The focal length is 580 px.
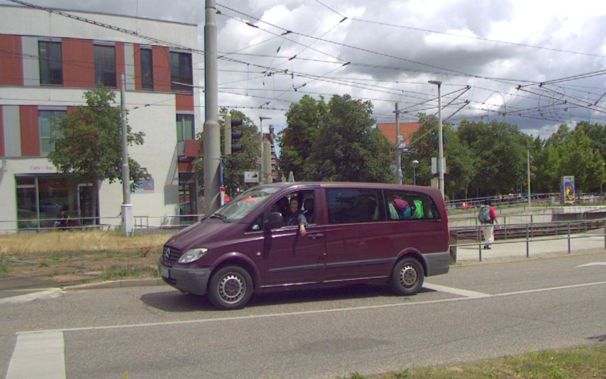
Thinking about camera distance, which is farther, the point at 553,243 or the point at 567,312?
the point at 553,243

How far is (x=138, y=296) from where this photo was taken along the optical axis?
9.40 meters

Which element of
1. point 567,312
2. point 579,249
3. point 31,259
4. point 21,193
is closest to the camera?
point 567,312

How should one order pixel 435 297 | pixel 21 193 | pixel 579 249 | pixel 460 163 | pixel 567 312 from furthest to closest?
1. pixel 460 163
2. pixel 21 193
3. pixel 579 249
4. pixel 435 297
5. pixel 567 312

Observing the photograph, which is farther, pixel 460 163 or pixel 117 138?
pixel 460 163

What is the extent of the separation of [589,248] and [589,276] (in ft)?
20.3

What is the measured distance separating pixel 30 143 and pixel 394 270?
30.5 metres

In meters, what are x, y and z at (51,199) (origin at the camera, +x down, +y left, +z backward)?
(0.57, 15.23, -35.00)

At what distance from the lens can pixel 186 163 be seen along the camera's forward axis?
128ft

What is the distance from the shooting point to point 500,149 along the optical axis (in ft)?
168

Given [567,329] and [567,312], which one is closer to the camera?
[567,329]

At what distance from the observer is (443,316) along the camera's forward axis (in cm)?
798

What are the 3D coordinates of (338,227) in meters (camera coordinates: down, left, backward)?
(0.58, -0.56, -9.33)

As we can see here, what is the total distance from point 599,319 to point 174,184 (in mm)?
33234

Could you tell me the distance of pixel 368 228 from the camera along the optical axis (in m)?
9.56

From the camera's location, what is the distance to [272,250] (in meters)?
8.74

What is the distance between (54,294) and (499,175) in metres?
49.1

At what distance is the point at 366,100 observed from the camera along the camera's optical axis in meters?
42.4

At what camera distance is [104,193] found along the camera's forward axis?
3618 centimetres

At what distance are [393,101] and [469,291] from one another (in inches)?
1019

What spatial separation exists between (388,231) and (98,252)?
32.9 ft

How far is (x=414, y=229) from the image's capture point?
395 inches

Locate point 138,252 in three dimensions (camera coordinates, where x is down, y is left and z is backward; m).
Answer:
(1.69, 4.63, -16.25)
